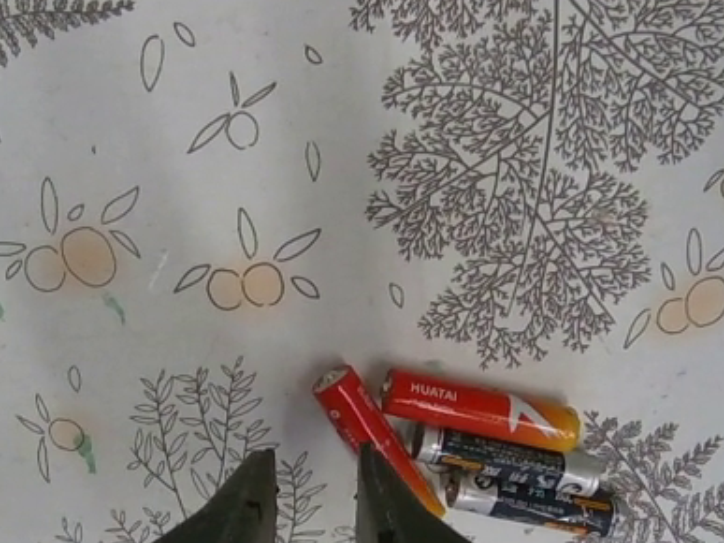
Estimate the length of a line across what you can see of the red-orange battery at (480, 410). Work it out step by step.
Real span ≈ 4.3 cm
Edge pixels: (384, 389), (578, 432)
Span in pixels = sqrt((578 - 384)^2 + (432 - 389)^2) = 199 px
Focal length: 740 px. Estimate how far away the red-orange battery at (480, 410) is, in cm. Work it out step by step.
Distance from the camera = focal length * real span / span in pixels = 740 * 4.3 / 199 = 16.0 cm
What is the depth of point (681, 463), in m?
0.173
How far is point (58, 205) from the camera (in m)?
0.149
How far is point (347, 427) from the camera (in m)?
0.162
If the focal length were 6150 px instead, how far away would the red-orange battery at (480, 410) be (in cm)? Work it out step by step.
Distance from the camera = focal length * real span / span in pixels = 6150 * 4.3 / 199 = 132.9 cm
